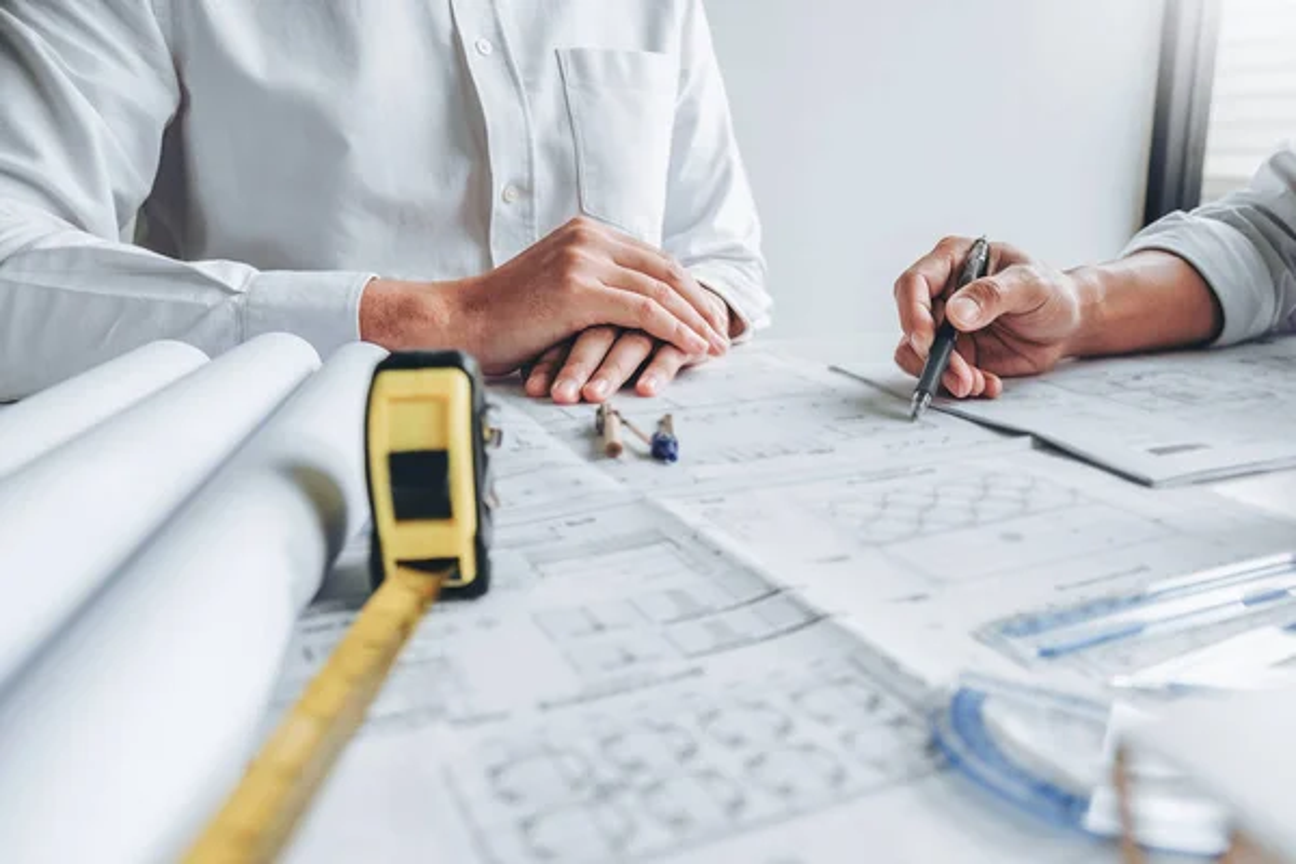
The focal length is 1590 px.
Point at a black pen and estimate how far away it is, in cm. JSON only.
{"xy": [947, 335], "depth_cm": 95.3}
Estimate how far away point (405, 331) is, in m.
0.99
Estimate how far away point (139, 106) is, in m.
1.13
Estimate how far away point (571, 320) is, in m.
0.98
